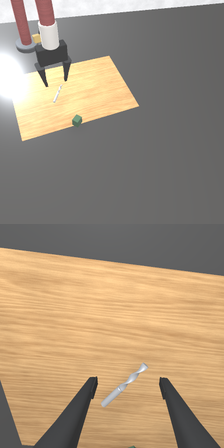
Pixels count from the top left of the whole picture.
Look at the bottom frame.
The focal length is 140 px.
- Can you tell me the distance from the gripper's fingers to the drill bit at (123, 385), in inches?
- 1.3 in.
